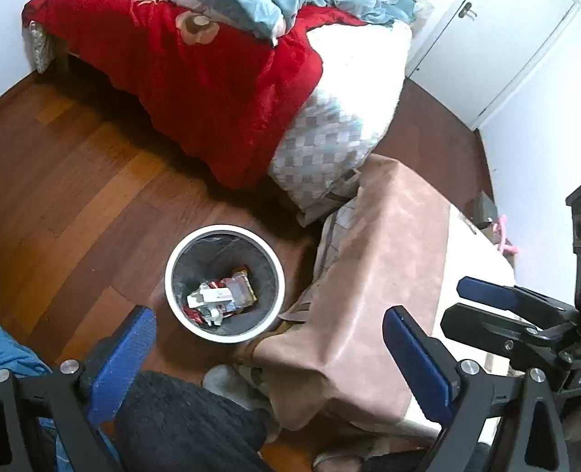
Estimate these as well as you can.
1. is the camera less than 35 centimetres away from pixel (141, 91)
No
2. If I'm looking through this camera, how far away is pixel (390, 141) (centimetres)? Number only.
149.0
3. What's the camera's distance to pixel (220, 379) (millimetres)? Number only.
648
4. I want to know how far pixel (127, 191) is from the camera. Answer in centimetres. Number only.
80.4
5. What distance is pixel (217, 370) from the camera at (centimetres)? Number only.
66.7
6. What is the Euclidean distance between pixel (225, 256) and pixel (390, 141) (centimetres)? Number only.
125.7
